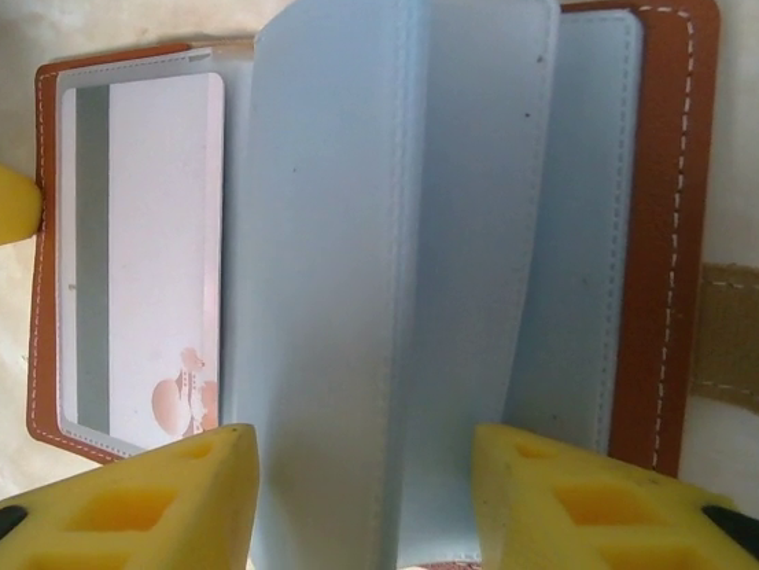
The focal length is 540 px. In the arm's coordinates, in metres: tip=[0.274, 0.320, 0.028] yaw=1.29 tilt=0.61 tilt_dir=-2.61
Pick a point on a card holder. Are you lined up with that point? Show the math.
Card holder: at (670, 186)
Spot straight below the gripper: (364, 450)
Error right in the picture: about 0.046 m
Error up in the picture: about 0.045 m
Picture right, in the arm's axes = (cos(yaw), sin(yaw)) = (cos(1.29), sin(1.29)) = (0.277, 0.961)
Picture up, in the arm's axes = (-sin(yaw), cos(yaw)) = (-0.961, 0.277)
Move = error right * picture right + error up * picture up = 0.046 * (0.277, 0.961) + 0.045 * (-0.961, 0.277) = (-0.031, 0.057) m
Goal = tip + move = (0.274, 0.320) + (-0.031, 0.057) = (0.243, 0.377) m
Length of the move = sqrt((-0.031)^2 + 0.057^2) = 0.065 m
Lined up (within 0.02 m)? 0.065 >= 0.02, so no
